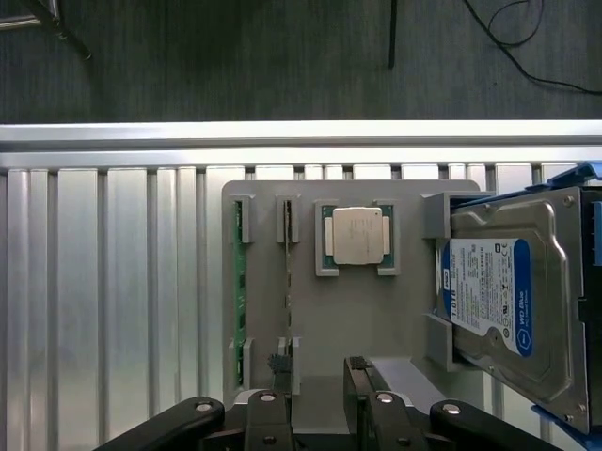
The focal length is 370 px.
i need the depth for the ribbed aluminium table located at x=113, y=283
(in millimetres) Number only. 291
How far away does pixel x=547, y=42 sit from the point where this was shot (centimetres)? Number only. 121.7
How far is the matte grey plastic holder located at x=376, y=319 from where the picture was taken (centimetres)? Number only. 29.3
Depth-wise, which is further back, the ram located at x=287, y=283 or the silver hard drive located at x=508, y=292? ram
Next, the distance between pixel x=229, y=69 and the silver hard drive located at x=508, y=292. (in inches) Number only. 45.1
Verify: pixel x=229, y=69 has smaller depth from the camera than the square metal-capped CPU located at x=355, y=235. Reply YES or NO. NO
